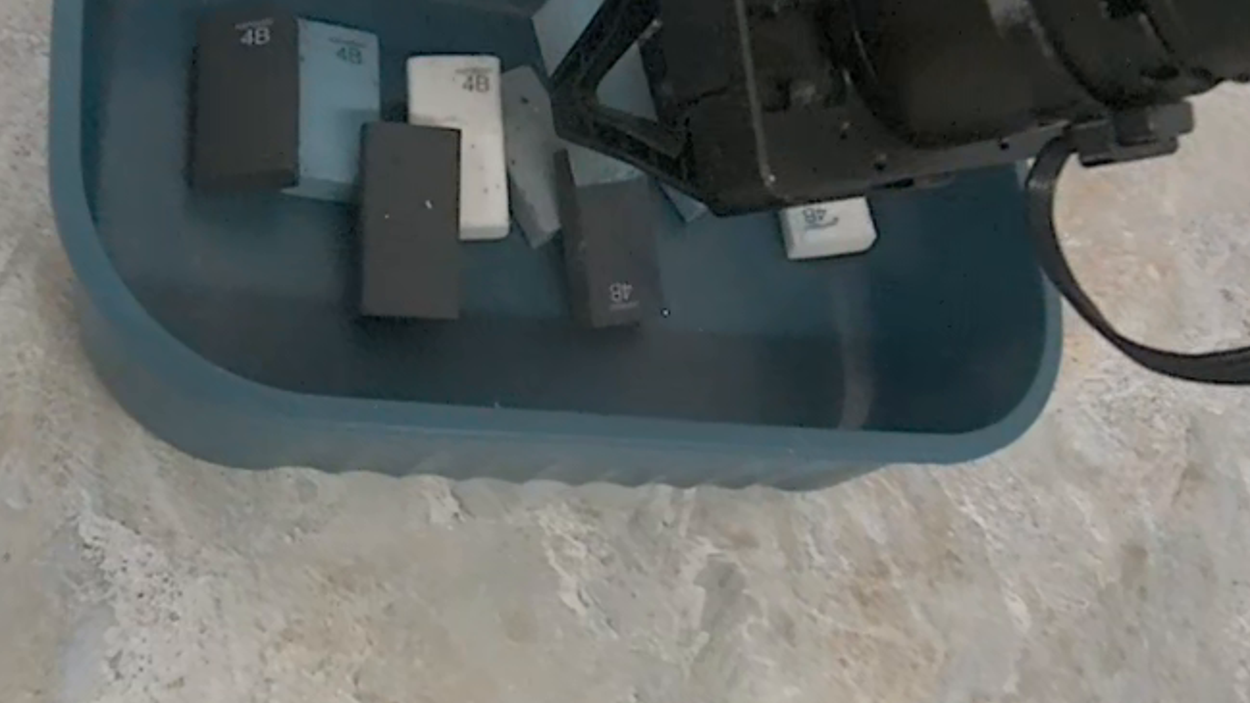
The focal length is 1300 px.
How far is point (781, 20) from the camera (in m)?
0.233
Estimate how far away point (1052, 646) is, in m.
0.367
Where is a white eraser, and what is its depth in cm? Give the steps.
Pixel: (451, 81)
Edges: (451, 53), (463, 240)
Size in pixels = √((463 − 451)² + (240 − 53)²) = 187 px
Physical size ≈ 4.7 cm
Distance = focal length × physical size / size in pixels = 1300 × 4.7 / 187 = 32.7 cm
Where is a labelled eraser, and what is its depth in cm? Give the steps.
Pixel: (245, 66)
Edges: (242, 190), (246, 5)
Size in pixels = √((246 − 242)² + (190 − 5)²) = 185 px
Physical size ≈ 4.7 cm
Distance = focal length × physical size / size in pixels = 1300 × 4.7 / 185 = 33.0 cm
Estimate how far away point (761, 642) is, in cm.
33.2
